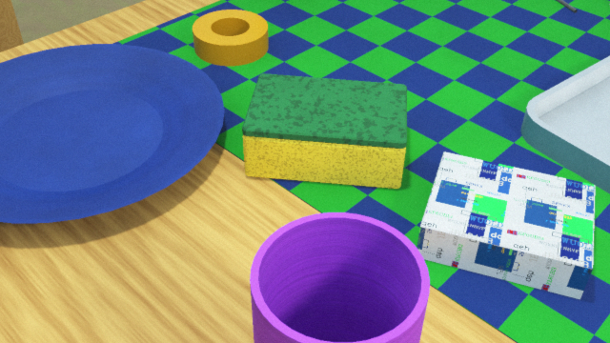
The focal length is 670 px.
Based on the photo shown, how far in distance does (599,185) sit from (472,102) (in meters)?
0.118

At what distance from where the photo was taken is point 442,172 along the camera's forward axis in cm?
40.4

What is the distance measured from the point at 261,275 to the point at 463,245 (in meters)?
0.155

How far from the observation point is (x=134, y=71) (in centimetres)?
51.6

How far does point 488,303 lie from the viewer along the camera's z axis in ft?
1.188

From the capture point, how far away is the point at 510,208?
1.250 feet

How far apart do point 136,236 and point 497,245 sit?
20.7 cm

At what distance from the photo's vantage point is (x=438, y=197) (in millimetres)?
387

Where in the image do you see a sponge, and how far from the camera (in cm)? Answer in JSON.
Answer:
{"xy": [326, 131], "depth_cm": 41.4}

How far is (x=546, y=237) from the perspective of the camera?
363 mm

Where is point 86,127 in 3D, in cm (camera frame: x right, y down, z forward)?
(-15.3, -3.1, 47.4)

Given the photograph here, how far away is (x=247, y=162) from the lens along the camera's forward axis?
0.431m

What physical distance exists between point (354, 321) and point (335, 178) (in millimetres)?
140

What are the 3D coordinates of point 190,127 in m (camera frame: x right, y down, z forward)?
(-0.079, -0.030, 0.462)

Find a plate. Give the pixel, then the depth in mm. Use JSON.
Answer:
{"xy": [65, 133], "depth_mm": 468}

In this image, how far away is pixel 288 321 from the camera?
11.69 inches
